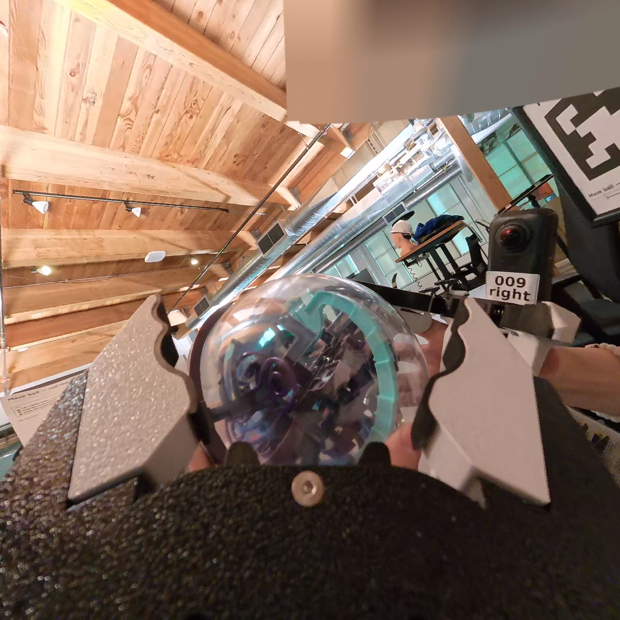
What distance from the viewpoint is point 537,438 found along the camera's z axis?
0.206 ft

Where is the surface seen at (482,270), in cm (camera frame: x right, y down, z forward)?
(205.0, -47.1, 309.5)

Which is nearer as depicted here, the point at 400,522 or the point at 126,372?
the point at 400,522

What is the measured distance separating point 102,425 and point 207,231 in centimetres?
507.1

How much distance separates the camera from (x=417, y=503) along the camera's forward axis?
0.048 metres

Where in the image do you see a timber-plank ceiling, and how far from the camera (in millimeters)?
[140,110], 2328 millimeters

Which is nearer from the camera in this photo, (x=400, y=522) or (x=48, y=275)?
(x=400, y=522)

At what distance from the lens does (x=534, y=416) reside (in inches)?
2.66

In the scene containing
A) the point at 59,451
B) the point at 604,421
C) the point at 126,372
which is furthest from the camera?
the point at 604,421

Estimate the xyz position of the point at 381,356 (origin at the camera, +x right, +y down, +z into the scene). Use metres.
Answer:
(0.038, 0.025, 0.139)

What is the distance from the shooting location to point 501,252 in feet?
0.755

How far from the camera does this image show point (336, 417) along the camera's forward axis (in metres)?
0.131

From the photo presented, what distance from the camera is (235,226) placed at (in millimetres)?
4976

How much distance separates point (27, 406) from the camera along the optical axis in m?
0.565

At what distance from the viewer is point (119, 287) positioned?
173.23 inches

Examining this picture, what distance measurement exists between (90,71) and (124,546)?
119.86 inches

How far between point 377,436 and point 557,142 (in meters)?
0.700

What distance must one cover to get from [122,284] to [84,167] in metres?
2.666
